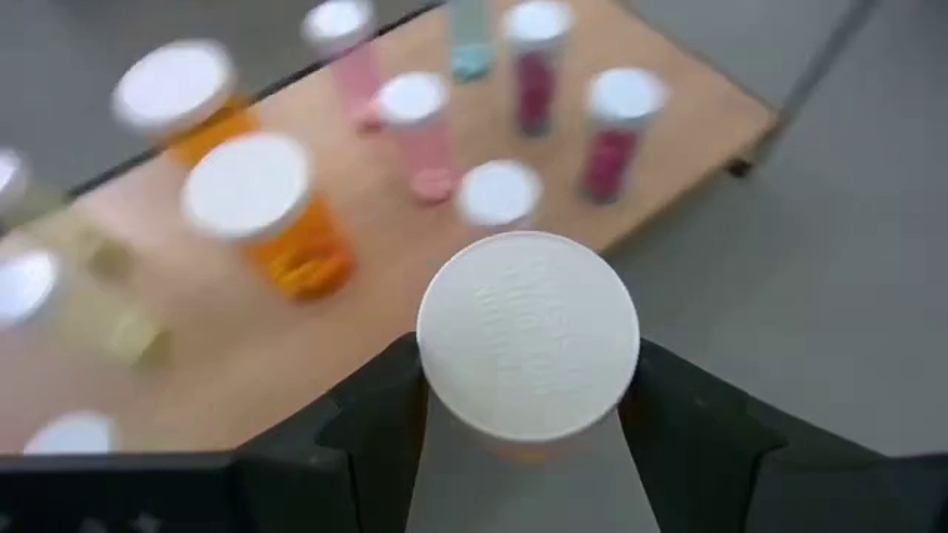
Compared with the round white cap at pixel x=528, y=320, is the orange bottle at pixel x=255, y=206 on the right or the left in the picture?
left

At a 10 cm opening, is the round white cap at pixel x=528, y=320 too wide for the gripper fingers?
nope

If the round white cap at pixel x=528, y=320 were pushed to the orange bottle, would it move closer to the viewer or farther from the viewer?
farther

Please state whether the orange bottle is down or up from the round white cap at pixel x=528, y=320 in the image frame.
up

